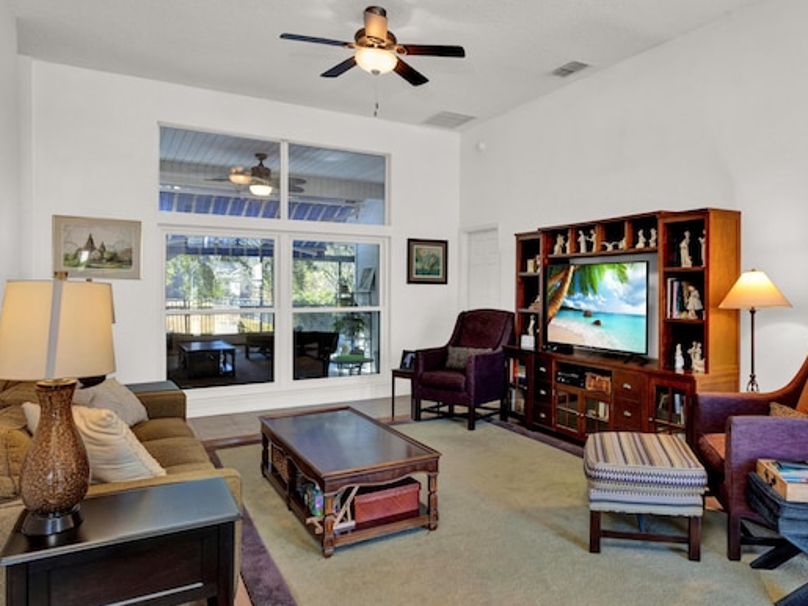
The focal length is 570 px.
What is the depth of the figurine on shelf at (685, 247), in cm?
406.2
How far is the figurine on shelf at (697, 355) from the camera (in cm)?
395.6
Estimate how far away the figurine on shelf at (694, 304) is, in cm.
399.6
